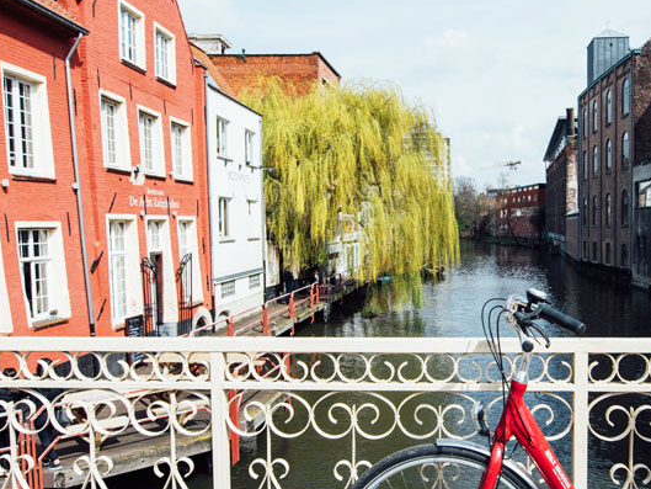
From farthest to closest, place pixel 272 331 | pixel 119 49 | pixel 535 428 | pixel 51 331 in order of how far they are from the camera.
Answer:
pixel 272 331 > pixel 119 49 > pixel 51 331 > pixel 535 428

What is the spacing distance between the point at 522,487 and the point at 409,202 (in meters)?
20.2

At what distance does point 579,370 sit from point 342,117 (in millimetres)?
20023

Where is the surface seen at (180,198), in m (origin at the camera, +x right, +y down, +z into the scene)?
(-3.55, -1.14, 18.08)

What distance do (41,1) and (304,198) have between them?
10.5m

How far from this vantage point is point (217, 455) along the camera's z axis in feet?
9.04

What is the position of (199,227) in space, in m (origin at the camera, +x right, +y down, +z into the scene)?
(-3.27, -0.45, 19.30)

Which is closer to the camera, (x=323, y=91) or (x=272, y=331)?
(x=272, y=331)

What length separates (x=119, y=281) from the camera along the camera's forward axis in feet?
50.8

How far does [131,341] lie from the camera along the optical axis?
2.80 m

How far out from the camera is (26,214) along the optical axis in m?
12.2

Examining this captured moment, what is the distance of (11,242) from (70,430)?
30.7 ft

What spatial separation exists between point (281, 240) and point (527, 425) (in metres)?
21.2

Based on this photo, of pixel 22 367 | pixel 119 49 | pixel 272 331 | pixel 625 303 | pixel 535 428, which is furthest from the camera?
pixel 625 303

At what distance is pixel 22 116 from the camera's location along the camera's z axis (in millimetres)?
12686

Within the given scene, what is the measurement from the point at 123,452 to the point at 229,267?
1168cm

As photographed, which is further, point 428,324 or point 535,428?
point 428,324

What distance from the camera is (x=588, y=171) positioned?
41.4 m

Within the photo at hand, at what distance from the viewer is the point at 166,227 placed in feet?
57.3

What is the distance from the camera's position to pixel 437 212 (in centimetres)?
2276

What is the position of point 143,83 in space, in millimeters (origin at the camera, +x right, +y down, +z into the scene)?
(-3987, -3622, 16281)

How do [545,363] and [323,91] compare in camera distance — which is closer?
[545,363]

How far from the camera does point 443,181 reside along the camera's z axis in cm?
2323
